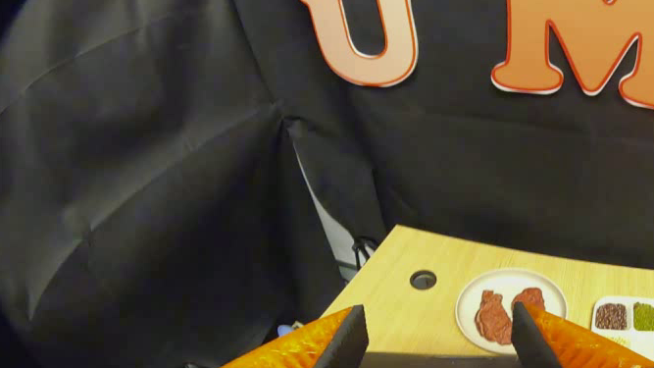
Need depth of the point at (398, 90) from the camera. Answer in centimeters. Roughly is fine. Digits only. 63
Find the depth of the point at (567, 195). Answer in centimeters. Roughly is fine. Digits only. 46
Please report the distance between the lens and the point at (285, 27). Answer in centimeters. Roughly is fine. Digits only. 77
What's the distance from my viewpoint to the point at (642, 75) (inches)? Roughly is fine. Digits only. 10
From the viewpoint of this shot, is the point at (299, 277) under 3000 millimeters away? Yes.
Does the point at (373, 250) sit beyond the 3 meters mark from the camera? No.
